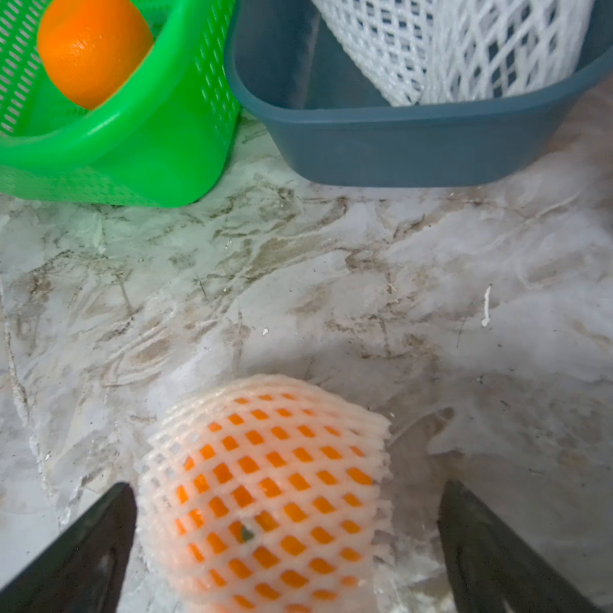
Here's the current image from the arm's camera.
If you guide a person facing the camera toward the orange located at (95, 37) by clock directions, with 12 straight ahead, is it closer to 3 o'clock or 9 o'clock?
a) 9 o'clock
b) 3 o'clock
b
Were the photo reflected across its horizontal midline, where would the orange located at (95, 37) end up, left or right?
a) left
b) right
a
